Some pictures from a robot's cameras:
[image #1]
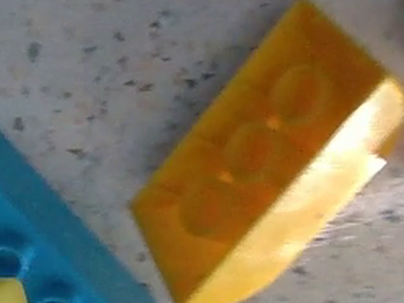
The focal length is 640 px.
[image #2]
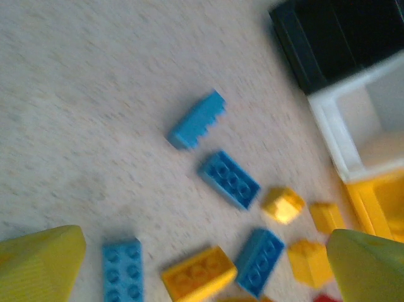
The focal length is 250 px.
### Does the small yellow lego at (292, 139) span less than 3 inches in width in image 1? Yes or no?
yes

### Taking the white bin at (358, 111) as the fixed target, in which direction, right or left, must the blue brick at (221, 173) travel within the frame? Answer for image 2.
right

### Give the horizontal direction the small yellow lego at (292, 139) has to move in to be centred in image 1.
left

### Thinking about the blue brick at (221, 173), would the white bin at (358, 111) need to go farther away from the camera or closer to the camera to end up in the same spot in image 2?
closer

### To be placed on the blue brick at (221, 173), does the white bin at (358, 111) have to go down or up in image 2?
down

